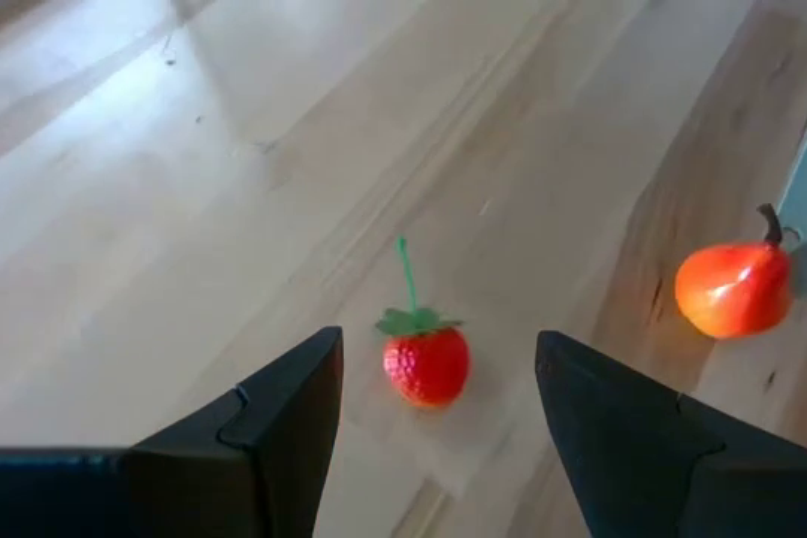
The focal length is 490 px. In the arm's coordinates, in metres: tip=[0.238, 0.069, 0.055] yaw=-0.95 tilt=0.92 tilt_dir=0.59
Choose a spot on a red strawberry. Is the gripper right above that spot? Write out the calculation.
Red strawberry: pixel (426, 363)
Where the gripper would land: (420, 418)
Gap right in the image ≈ 0.002 m
Gap up in the image ≈ 0.012 m
Image right, in the arm's axes = (cos(yaw), sin(yaw)) = (cos(-0.95), sin(-0.95)) = (0.582, -0.813)
Image up, in the arm's axes = (-sin(yaw), cos(yaw)) = (0.813, 0.582)
Move = gap right × image right + gap up × image up = 0.002 × (0.582, -0.813) + 0.012 × (0.813, 0.582) = (0.011, 0.005) m
Goal = tip + move = (0.238, 0.069) + (0.011, 0.005) = (0.249, 0.074) m
Distance to move = √(0.011² + 0.005²) = 0.012 m
Lined up (within 0.02 m)? 0.012 < 0.02, so yes
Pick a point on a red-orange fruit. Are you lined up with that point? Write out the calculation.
Red-orange fruit: pixel (733, 289)
Where the gripper would land: (420, 418)
Gap right in the image ≈ 0.094 m
Gap up in the image ≈ 0.032 m
Image right, in the arm's axes = (cos(yaw), sin(yaw)) = (cos(-0.95), sin(-0.95)) = (0.582, -0.813)
Image up, in the arm's axes = (-sin(yaw), cos(yaw)) = (0.813, 0.582)
Move = gap right × image right + gap up × image up = 0.094 × (0.582, -0.813) + 0.032 × (0.813, 0.582) = (0.081, -0.058) m
Goal = tip + move = (0.238, 0.069) + (0.081, -0.058) = (0.319, 0.011) m
Distance to move = √(0.081² + (-0.058)²) = 0.100 m
Lined up (within 0.02 m)? 0.100 ≥ 0.02, so no
